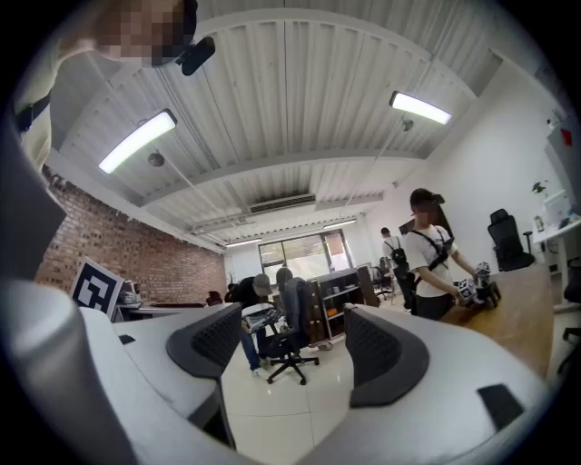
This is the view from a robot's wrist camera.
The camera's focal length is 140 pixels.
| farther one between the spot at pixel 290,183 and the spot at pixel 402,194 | The spot at pixel 402,194. |
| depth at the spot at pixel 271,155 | 1.9 m. |
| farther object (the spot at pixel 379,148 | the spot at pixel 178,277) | The spot at pixel 178,277. |
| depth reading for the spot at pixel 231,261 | 5.0 m. |
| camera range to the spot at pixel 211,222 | 3.3 m. |
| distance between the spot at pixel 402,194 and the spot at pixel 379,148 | 1.9 m. |
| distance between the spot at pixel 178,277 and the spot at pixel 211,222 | 1.6 m. |
